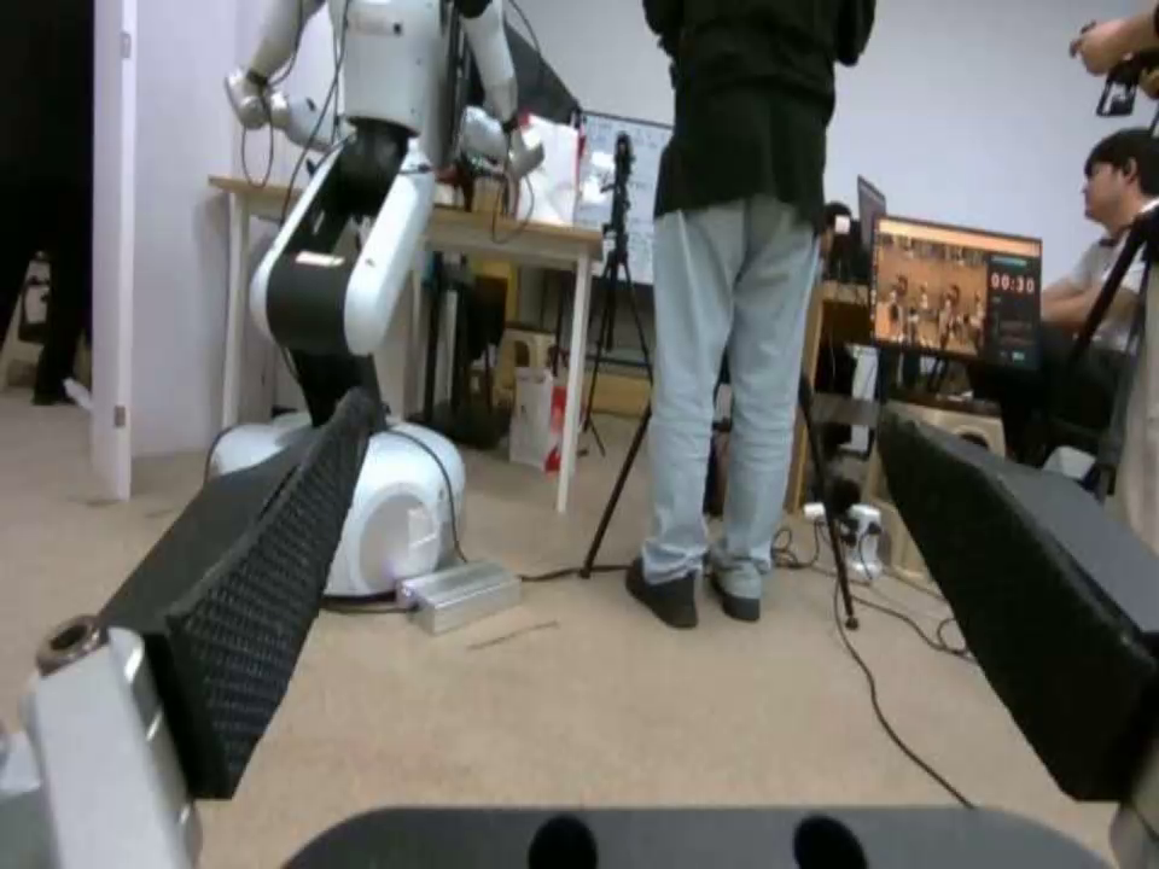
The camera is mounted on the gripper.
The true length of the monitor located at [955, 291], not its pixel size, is 0.6 m.
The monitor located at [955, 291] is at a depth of 1.9 m.
